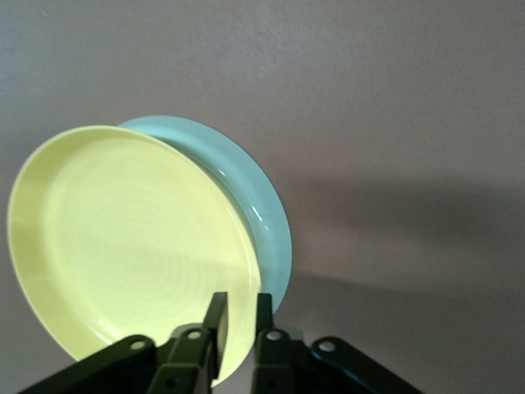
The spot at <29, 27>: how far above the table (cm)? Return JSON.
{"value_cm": 0.0}

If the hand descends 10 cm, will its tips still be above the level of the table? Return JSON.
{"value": false}

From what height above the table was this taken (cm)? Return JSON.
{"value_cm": 19.5}

